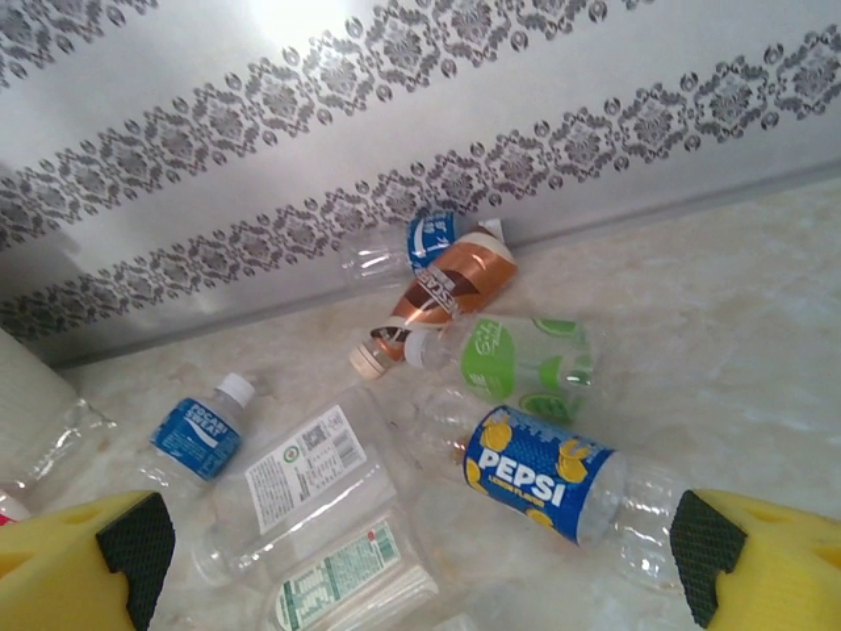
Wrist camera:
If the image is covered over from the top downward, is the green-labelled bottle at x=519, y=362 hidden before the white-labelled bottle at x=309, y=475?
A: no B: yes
B

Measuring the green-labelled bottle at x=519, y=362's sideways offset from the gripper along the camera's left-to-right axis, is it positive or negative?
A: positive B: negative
A

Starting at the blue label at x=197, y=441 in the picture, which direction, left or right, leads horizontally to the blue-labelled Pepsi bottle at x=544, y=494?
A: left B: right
B

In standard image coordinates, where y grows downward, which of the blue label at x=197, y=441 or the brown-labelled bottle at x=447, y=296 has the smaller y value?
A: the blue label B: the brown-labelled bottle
B

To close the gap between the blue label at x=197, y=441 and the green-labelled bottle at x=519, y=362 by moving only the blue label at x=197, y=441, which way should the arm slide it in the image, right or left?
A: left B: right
B

